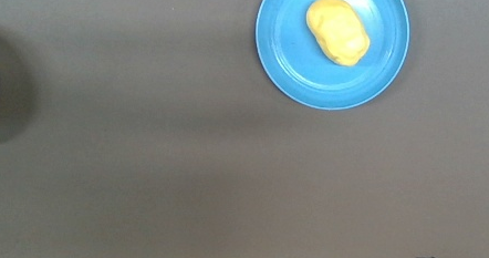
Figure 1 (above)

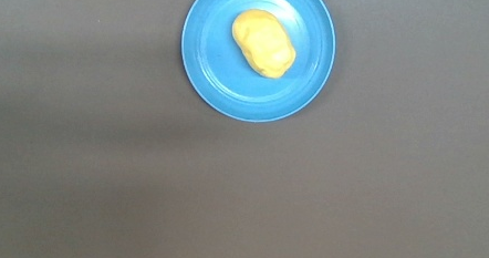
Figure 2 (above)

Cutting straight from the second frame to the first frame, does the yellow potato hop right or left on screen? right
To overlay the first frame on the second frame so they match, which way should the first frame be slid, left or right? left
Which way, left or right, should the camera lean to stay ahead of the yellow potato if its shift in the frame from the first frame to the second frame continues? left
